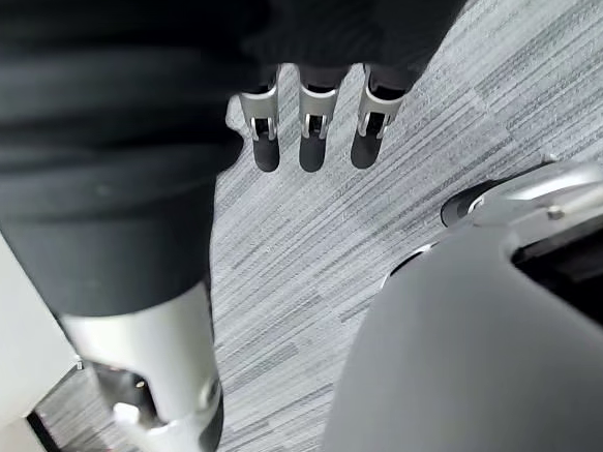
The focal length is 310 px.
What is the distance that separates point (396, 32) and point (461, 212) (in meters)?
0.537

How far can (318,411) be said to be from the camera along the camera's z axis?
2.363 ft

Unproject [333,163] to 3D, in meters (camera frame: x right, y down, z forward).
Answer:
(0.065, -0.125, 0.642)

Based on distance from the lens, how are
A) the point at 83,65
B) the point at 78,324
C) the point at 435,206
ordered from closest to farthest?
1. the point at 83,65
2. the point at 78,324
3. the point at 435,206

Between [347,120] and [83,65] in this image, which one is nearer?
[83,65]

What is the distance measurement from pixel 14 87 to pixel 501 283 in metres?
0.119

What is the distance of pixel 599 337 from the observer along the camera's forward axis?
7.3 centimetres

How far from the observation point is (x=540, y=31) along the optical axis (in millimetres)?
506

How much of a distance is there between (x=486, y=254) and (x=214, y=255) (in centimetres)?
73.2

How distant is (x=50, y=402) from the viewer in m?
1.229

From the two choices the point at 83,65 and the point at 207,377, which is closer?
the point at 83,65

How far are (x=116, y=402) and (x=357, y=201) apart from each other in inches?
23.21

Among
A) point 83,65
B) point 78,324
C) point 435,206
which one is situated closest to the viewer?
point 83,65

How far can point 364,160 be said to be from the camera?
177 mm

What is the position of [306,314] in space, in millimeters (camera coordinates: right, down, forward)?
(12, 203, 701)

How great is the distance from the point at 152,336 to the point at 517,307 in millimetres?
94

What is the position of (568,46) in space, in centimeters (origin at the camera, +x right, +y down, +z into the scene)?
(40.6, -27.4, 49.3)

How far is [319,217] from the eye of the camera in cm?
66.4

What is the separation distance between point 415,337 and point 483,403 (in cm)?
2.7

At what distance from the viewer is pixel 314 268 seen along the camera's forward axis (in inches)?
26.79

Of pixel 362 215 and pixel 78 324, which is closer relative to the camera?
pixel 78 324

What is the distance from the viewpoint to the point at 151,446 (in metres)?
0.079

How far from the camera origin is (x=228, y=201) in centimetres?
74.6
